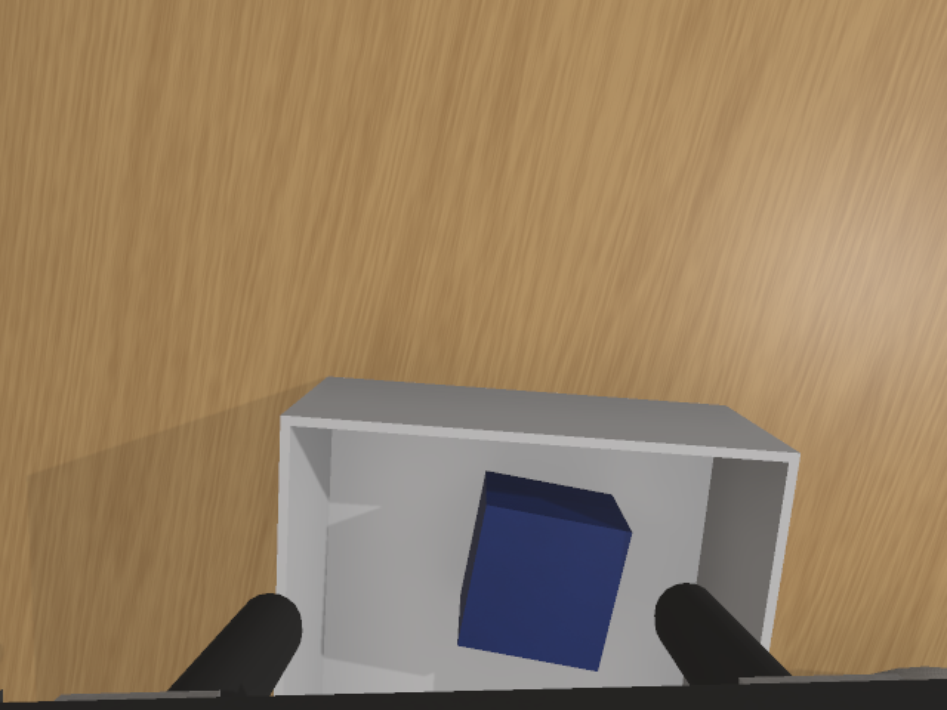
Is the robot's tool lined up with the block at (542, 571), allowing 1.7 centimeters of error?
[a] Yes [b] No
[b]
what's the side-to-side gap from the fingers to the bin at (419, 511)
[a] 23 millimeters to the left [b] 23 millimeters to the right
[a]
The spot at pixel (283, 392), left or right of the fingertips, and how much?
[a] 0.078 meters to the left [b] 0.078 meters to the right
[a]
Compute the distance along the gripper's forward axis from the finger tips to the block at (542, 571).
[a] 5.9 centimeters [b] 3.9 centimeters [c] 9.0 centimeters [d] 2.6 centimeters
[c]
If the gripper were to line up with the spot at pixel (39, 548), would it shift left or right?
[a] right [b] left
[b]
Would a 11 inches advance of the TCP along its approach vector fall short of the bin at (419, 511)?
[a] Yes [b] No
[b]
